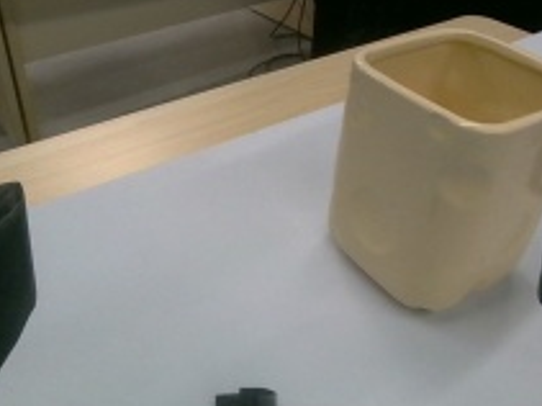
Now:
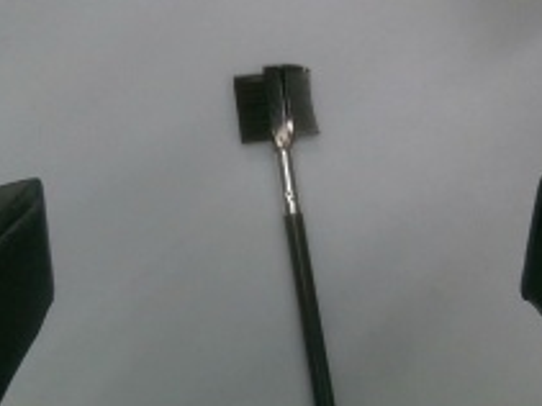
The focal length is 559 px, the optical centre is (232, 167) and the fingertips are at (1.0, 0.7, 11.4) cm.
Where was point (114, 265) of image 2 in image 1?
out of view
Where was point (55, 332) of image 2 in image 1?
out of view
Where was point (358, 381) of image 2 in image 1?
out of view
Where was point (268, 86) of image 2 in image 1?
[242, 403]
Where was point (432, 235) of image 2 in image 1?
out of view
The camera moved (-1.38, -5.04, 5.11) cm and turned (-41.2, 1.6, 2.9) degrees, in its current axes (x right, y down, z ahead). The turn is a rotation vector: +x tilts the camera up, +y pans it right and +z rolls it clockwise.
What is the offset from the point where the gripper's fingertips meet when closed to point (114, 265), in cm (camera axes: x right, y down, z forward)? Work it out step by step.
In image 1: out of view, so can't triangulate
Estimated depth ≈ 17.2 cm
Right of the camera = (x - centre x) × depth / focal length = (114 - 232) × 17.2 / 559 = -3.6 cm
Down from the camera = (y - centre y) × depth / focal length = (265 - 167) × 17.2 / 559 = 3.0 cm
From the fingertips = (right, down, depth) - fingertips = (-3.6, 3.0, 17.2) - (1.0, 0.7, 11.4) = (-4.6, 2.3, 5.8) cm
Between the fingers? no
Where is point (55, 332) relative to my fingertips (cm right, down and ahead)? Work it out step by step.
In image 1: out of view, so can't triangulate
Estimated depth ≈ 16.8 cm
Right of the camera = (x - centre x) × depth / focal length = (55 - 232) × 16.8 / 559 = -5.3 cm
Down from the camera = (y - centre y) × depth / focal length = (332 - 167) × 16.8 / 559 = 5.0 cm
From the fingertips = (right, down, depth) - fingertips = (-5.3, 5.0, 16.8) - (1.0, 0.7, 11.4) = (-6.3, 4.3, 5.4) cm
Between the fingers? no
